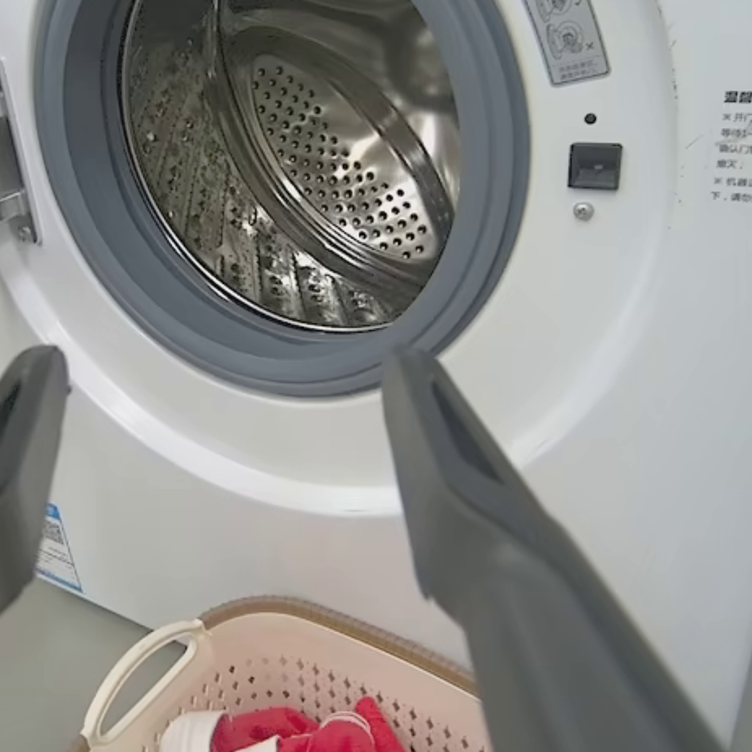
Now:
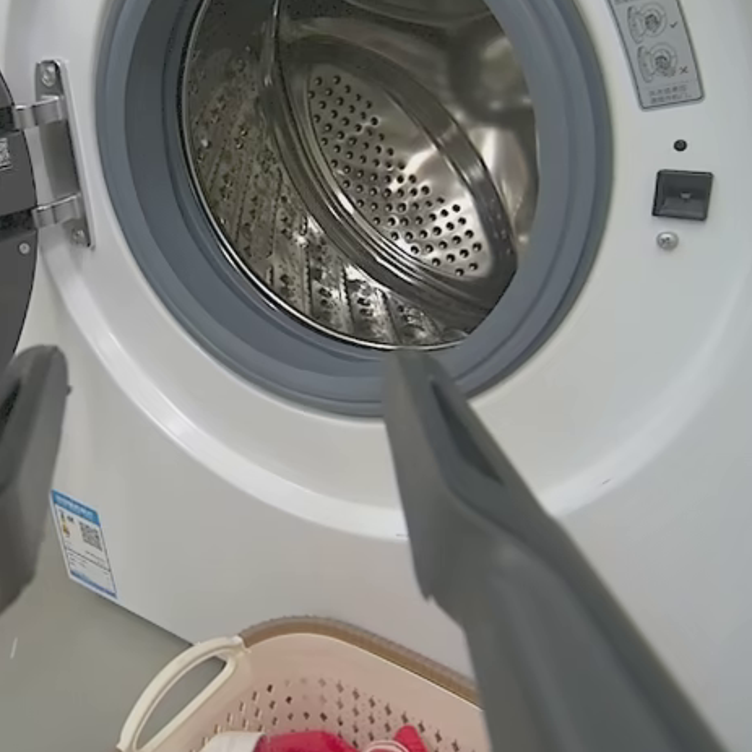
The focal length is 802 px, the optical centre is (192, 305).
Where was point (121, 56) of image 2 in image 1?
[57, 51]
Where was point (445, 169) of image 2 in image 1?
[388, 155]
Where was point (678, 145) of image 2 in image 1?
[588, 118]
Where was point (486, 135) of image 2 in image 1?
[425, 120]
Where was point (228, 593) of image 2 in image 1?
[187, 578]
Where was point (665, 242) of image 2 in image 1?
[581, 213]
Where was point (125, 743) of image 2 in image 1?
[89, 729]
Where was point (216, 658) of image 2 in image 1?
[177, 642]
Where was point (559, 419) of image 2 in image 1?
[494, 389]
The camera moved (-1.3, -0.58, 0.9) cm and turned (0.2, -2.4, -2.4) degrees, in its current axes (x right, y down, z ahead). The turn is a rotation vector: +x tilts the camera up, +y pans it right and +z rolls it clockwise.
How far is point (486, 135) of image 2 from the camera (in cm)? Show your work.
Match in image 1: (425, 120)
Lens distortion: small
Without the rotation = (425, 120) rotated by (-0.2, 2.4, 2.4) degrees = (469, 131)
Shift in x = 469 - 486 = -17 px
Pixels from centre = 469 - 192 = 277 px
Depth = (focal length × move right - pixels from centre × move ahead) / shift = (802 × (-1.3) - 277 × 0.9) / (-17) = (-1042.6 - 249.3) / (-17) = -1291.9 / (-17) = 76.0 cm
